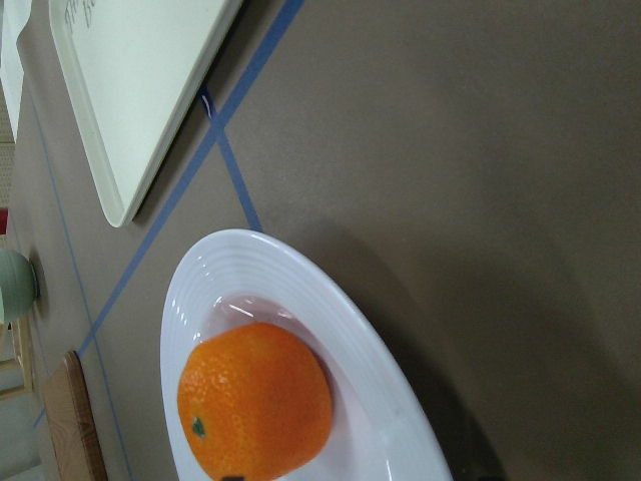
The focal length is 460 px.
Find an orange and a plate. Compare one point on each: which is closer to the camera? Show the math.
Orange: pixel (254, 398), depth ~ 17.7 cm
Plate: pixel (238, 278), depth ~ 20.9 cm
Compare the depths: 17.7 < 20.9
Closer: orange
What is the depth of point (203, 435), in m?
0.182
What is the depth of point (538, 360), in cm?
14.2
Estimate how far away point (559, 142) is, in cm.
12.9
